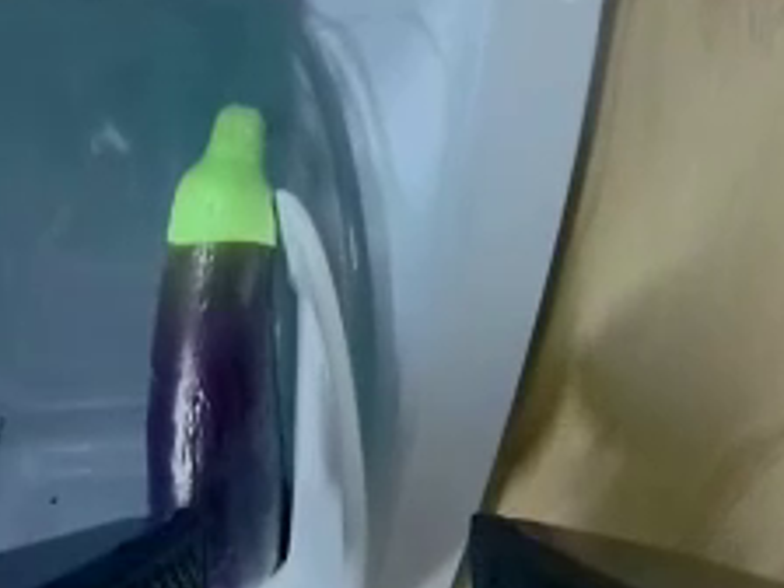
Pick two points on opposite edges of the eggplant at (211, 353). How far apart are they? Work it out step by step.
Real size ≈ 2.9 cm
Opposite edges: (152, 353), (274, 353)
Size in the image = 274 − 152 = 122 px
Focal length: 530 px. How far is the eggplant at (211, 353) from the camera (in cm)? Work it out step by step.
Distance = focal length × real size ÷ size in the image = 530 × 2.9 ÷ 122 = 12.6 cm
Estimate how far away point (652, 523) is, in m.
0.111
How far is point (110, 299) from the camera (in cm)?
32.3
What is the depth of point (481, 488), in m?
0.138
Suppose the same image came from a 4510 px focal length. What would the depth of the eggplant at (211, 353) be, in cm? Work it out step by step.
Distance = focal length × real size ÷ size in the image = 4510 × 2.9 ÷ 122 = 107.2 cm
